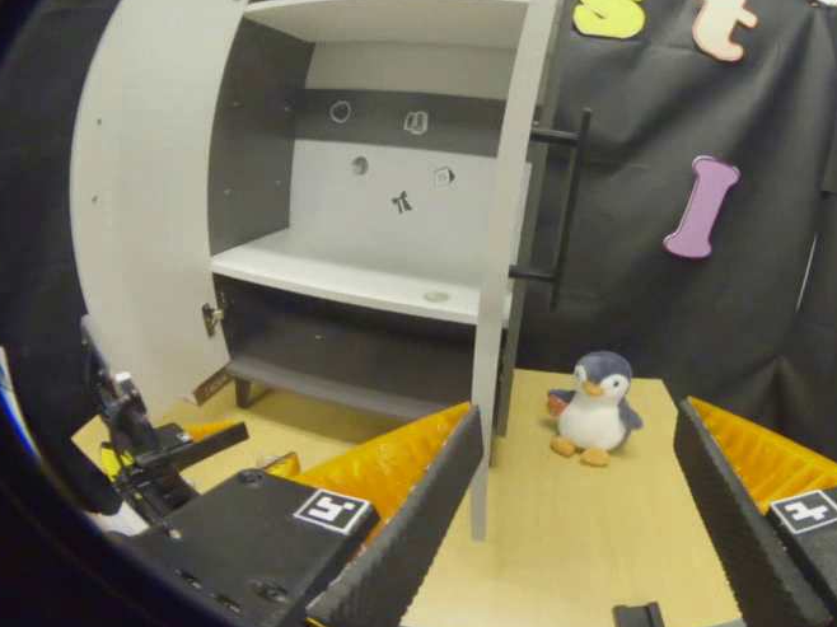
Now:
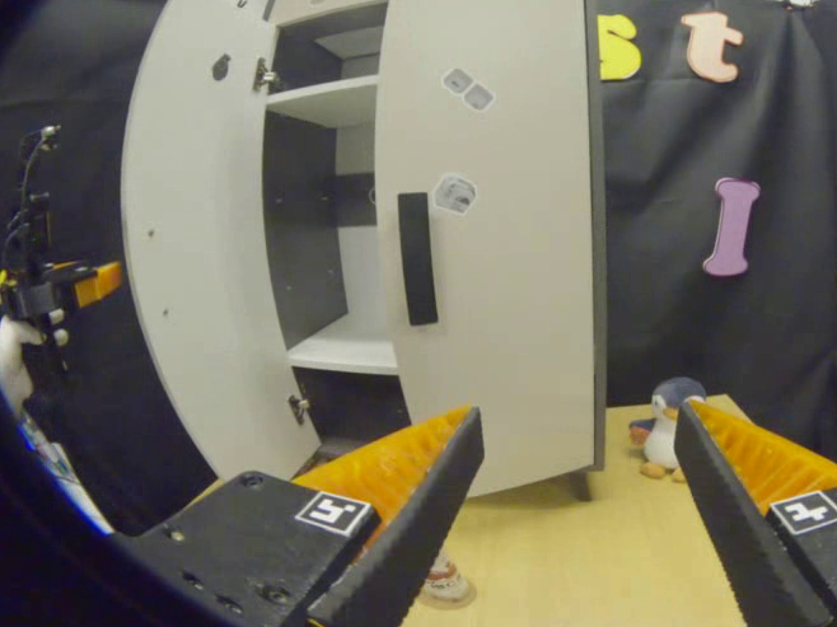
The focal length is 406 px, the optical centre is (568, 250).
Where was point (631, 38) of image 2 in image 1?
[639, 1]
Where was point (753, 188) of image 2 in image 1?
[733, 173]
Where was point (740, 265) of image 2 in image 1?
[704, 249]
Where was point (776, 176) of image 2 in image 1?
[760, 165]
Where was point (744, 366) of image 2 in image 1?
[686, 355]
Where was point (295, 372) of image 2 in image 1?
[216, 279]
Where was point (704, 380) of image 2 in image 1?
[634, 360]
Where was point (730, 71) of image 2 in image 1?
[735, 52]
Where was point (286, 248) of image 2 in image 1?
[235, 153]
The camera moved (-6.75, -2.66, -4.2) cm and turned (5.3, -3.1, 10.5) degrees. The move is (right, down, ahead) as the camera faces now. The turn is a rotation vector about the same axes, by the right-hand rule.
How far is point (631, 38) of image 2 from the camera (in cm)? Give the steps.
Same point in image 1: (639, 1)
Lens distortion: too large to triangulate
Estimated depth ≈ 98.9 cm
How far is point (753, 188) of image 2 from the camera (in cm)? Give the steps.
Same point in image 1: (733, 173)
Lens distortion: too large to triangulate
Estimated depth ≈ 104.1 cm
